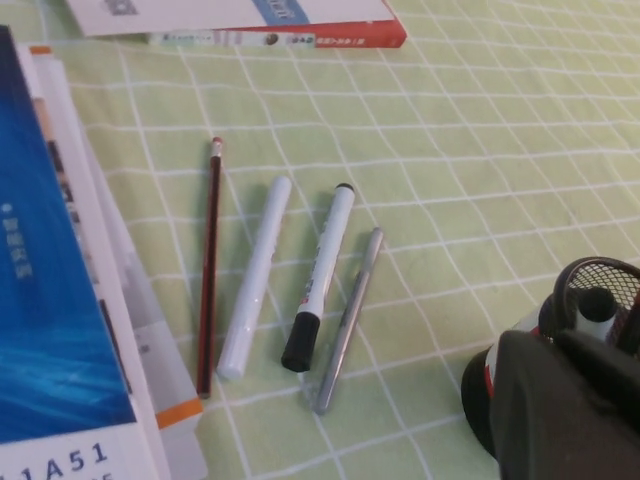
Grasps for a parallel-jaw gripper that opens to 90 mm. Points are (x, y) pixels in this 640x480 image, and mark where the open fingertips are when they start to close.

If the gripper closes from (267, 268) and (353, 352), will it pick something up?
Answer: No

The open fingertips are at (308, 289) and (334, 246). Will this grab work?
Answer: No

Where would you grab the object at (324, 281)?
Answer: [[294, 259], [346, 280]]

